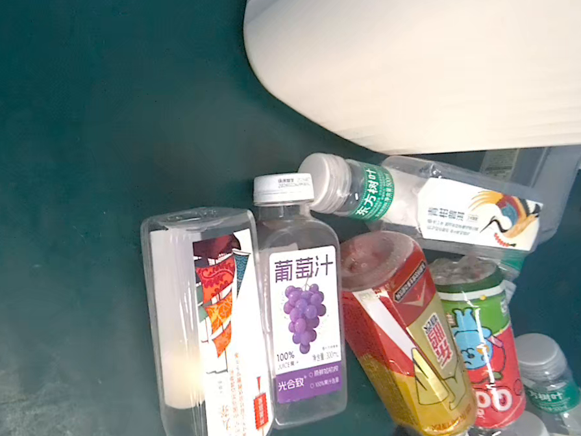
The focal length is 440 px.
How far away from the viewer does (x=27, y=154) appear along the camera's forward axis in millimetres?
219

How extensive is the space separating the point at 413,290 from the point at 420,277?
0.036 ft

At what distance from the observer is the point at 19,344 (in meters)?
0.223

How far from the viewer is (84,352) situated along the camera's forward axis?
24.8 centimetres

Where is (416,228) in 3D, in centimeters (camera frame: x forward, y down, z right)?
(36.5, 0.6, 8.6)

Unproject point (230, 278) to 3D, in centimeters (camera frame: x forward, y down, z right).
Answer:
(23.4, 3.0, -3.4)

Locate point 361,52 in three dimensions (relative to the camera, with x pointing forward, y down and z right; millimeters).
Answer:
(253, -85, 36)

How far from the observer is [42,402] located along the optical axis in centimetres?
23.3

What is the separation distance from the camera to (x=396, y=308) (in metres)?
0.331

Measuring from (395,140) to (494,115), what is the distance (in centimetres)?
8.2

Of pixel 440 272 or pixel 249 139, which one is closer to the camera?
pixel 249 139

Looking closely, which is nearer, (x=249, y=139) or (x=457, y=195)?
(x=249, y=139)

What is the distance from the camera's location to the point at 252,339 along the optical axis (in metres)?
0.248

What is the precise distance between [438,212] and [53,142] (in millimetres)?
281

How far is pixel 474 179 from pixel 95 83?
286mm

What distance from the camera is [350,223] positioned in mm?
384

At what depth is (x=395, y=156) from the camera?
36.9cm

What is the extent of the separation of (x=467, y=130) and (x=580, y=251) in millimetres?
371

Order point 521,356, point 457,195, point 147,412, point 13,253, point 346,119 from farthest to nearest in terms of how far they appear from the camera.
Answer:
point 521,356 → point 457,195 → point 346,119 → point 147,412 → point 13,253

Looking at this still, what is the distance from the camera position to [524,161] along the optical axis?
41.5 centimetres

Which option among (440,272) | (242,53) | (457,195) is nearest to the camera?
(242,53)

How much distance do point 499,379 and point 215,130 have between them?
296 mm
